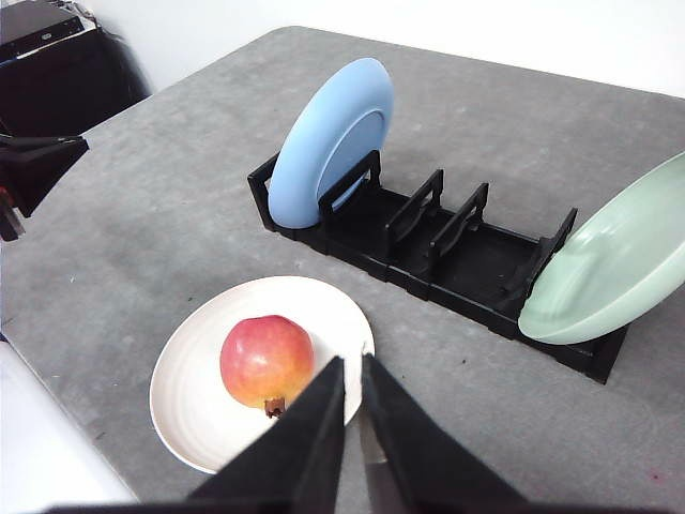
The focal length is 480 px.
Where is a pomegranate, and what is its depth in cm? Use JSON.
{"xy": [265, 359], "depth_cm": 38.0}
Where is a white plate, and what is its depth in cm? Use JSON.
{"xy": [198, 391], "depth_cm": 43.9}
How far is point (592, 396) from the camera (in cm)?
39.4
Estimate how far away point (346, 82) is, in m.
0.44
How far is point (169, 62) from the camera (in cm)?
151.1
